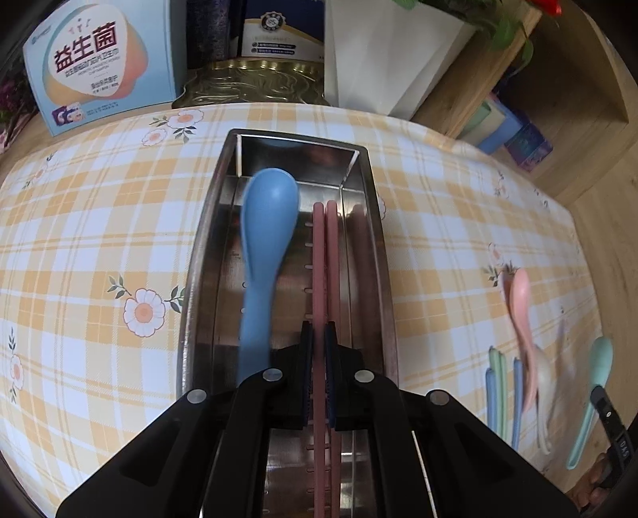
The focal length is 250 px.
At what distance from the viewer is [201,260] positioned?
0.338ft

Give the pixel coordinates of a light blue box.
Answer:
(100, 64)

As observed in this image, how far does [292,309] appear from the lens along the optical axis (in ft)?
0.471

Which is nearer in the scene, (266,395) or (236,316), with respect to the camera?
(266,395)

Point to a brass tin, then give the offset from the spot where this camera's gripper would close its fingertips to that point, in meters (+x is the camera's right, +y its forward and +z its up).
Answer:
(255,84), offset (-0.092, 0.155, 0.305)

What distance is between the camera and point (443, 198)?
0.724 ft

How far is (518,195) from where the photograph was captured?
292 mm

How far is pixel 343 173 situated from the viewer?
17.5 centimetres

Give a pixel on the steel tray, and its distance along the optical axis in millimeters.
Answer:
(207, 239), 109 millimeters

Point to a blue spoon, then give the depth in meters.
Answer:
(267, 223), 0.141 meters

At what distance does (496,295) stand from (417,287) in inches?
3.95

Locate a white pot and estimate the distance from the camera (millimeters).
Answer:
(383, 60), 174 millimeters

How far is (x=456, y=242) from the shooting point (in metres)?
0.200

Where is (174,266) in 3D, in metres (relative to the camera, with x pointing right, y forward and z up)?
(-0.090, 0.137, -0.001)

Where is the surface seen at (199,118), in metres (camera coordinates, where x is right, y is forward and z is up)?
(-0.120, 0.195, 0.148)

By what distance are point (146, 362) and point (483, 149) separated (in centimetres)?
56.5

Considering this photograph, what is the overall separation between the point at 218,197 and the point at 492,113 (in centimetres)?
40.3

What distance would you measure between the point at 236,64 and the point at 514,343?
21.87 inches

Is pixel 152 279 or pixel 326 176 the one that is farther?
pixel 326 176

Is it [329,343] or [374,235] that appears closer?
[329,343]

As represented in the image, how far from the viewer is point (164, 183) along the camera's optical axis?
158 millimetres

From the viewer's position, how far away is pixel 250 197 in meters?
0.147
